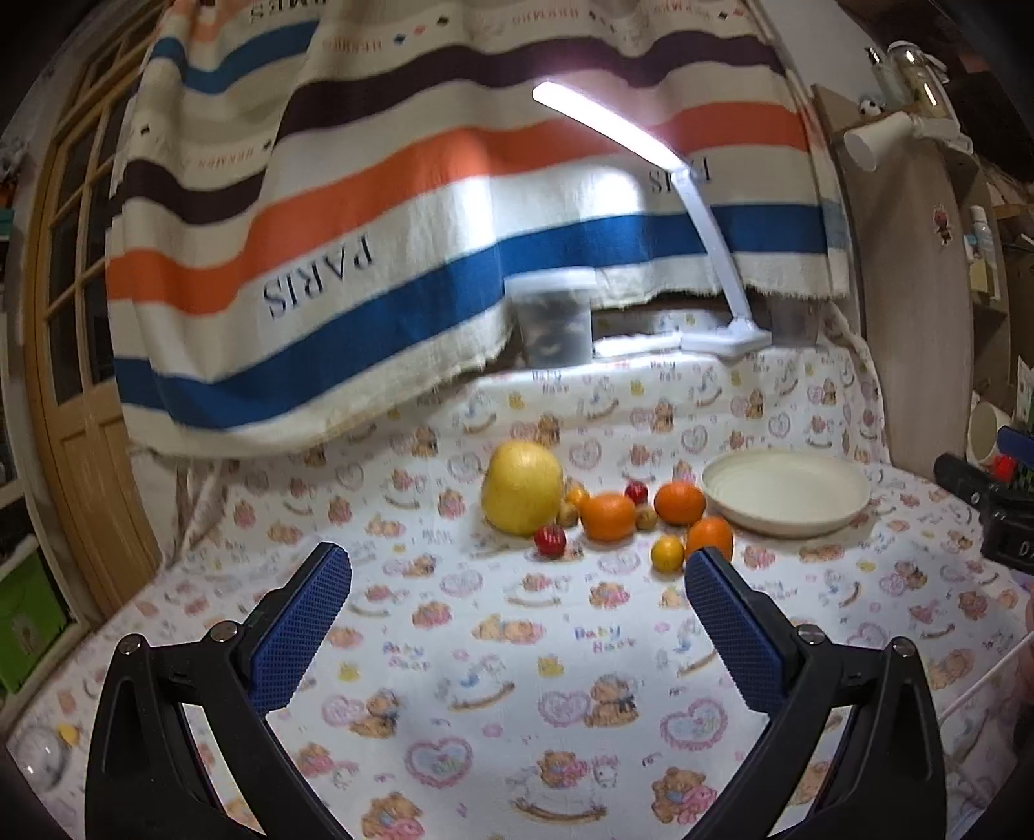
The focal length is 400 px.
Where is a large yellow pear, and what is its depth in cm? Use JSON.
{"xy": [522, 488], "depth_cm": 34.2}
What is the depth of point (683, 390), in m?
0.418
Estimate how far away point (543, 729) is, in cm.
15.9
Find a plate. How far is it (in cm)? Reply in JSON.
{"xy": [773, 491], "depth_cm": 35.5}
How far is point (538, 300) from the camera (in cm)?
40.5
